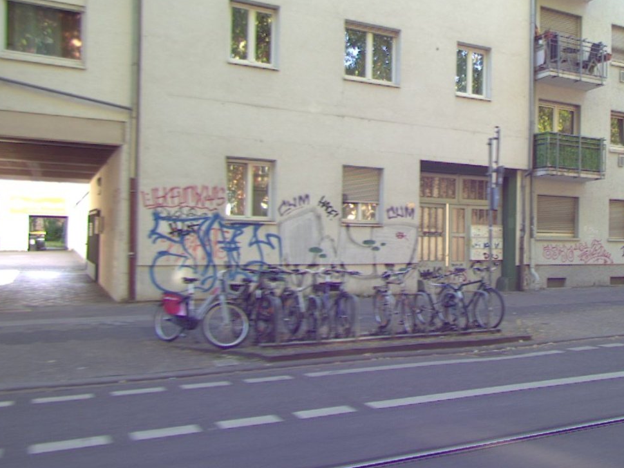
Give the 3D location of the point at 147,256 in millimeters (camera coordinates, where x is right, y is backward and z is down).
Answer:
(-3353, -14081, 456)

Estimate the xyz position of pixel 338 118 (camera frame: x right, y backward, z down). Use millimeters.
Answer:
(676, -15531, -2712)

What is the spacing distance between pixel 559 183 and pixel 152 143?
11544mm

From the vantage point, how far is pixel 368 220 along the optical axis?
15910mm

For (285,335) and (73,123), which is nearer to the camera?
(285,335)

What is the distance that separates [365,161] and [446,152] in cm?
235

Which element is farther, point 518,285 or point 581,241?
point 581,241

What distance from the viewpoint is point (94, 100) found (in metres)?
13.8

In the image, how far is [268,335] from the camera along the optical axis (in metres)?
9.20

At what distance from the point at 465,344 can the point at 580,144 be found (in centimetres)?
1062

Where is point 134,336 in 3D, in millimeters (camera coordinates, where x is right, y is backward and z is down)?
(-2516, -9817, 1427)

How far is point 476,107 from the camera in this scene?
1693cm

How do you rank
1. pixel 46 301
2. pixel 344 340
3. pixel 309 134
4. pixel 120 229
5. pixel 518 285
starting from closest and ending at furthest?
pixel 344 340 < pixel 46 301 < pixel 120 229 < pixel 309 134 < pixel 518 285

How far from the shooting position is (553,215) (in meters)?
18.5

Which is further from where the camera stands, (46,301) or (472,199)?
(472,199)

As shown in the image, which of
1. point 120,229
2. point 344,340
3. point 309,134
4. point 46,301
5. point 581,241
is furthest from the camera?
point 581,241

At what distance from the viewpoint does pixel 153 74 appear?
14.0 metres

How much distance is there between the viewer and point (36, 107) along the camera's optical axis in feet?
44.3

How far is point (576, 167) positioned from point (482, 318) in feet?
30.1

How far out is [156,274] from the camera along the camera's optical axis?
46.5 ft

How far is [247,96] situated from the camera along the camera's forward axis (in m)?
14.8

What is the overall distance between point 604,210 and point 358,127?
9.01 meters

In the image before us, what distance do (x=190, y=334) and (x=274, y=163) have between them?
238 inches
